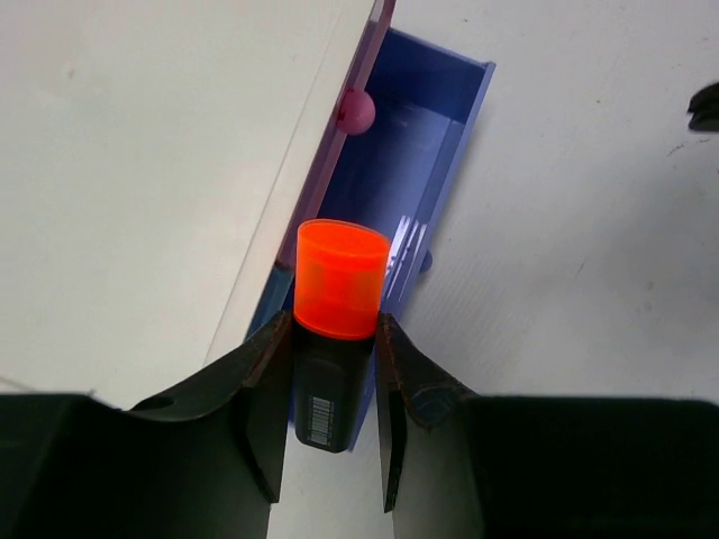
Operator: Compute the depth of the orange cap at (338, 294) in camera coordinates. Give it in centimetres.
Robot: 12.5
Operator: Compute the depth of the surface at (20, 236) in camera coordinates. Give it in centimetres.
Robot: 14.7
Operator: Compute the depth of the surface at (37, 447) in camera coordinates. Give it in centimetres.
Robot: 3.1
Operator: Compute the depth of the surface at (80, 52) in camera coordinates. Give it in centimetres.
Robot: 15.1
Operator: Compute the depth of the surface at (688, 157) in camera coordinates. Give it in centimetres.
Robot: 32.3
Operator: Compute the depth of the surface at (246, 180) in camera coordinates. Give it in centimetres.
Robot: 15.1
